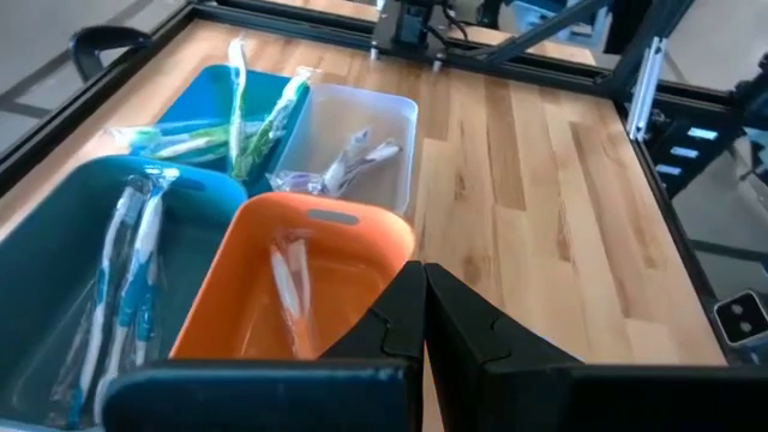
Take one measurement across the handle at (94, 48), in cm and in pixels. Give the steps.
Real size ≈ 8.6 cm
Edge pixels: (74, 61), (130, 27)
Size in the image = √((130 − 74)² + (61 − 27)²) = 66 px
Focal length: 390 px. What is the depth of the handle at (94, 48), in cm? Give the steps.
Distance = focal length × real size ÷ size in the image = 390 × 8.6 ÷ 66 = 50.8 cm
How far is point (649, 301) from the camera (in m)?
0.40
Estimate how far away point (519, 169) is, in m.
0.51
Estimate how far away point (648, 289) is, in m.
0.41
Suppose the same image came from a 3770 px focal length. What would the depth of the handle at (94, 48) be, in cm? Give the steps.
Distance = focal length × real size ÷ size in the image = 3770 × 8.6 ÷ 66 = 491.2 cm
